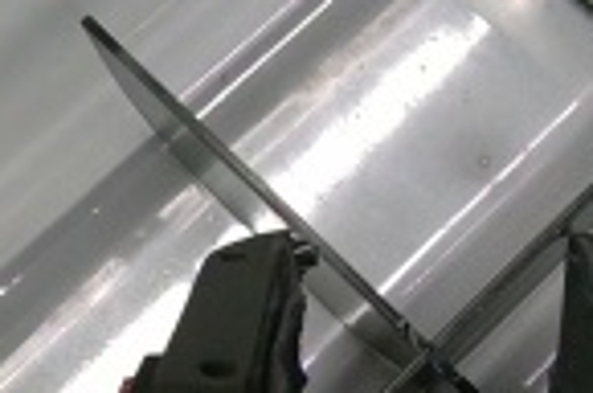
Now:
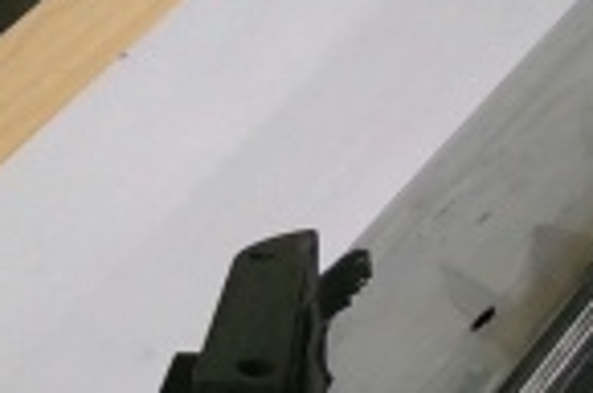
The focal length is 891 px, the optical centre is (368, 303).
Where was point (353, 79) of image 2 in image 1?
out of view
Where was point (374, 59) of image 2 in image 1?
out of view
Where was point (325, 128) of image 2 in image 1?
out of view
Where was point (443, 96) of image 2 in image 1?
out of view
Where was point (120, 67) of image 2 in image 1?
out of view
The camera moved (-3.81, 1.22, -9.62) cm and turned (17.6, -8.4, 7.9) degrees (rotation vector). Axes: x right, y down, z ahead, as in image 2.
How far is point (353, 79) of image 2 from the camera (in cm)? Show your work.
Same point in image 1: out of view, so can't triangulate
Depth ≈ 29.4 cm
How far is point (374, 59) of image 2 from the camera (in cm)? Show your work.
Same point in image 1: out of view, so can't triangulate
Depth ≈ 29.8 cm
